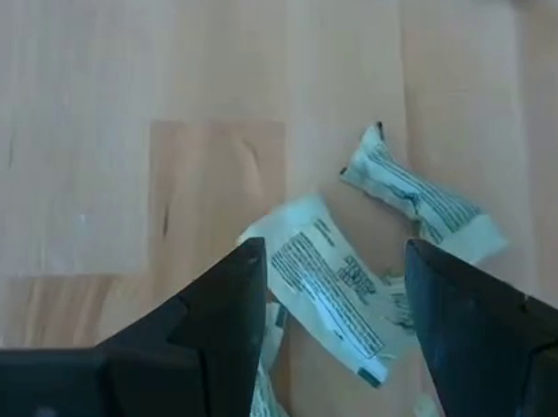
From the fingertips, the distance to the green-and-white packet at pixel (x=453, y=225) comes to 6 centimeters.
